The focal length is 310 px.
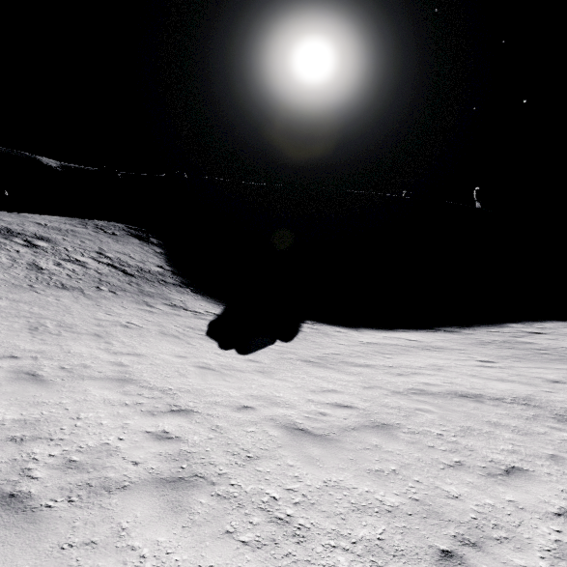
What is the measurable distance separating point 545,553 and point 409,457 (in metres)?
1.97

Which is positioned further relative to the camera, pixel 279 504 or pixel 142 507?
pixel 279 504

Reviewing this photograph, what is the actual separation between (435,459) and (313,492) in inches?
101

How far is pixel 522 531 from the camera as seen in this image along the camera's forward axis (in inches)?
147

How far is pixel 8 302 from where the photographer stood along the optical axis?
11531mm

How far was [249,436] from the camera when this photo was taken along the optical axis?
17.1ft

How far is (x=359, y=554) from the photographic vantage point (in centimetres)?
309

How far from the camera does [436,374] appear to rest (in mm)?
11070

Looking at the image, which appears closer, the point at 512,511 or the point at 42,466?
the point at 42,466

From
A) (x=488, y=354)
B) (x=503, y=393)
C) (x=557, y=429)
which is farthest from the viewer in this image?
(x=488, y=354)

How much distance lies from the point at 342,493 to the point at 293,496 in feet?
2.23

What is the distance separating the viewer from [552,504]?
4312 millimetres

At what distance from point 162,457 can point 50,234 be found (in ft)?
94.7

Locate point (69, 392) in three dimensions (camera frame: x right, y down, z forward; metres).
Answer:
(-4.29, 2.19, 6.01)

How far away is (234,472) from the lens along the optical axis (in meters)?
4.11

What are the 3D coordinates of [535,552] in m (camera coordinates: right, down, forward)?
(2.75, 2.95, 3.43)

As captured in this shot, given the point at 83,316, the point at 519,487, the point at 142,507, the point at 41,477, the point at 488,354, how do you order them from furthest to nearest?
1. the point at 488,354
2. the point at 83,316
3. the point at 519,487
4. the point at 41,477
5. the point at 142,507

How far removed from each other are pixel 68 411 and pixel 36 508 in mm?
2429

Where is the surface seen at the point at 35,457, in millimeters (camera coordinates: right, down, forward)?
(-3211, 2254, 3863)

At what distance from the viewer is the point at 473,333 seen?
62.0 ft

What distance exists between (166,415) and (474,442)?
5875mm

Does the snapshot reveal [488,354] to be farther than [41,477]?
Yes

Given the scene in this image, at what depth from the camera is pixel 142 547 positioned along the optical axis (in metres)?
2.82
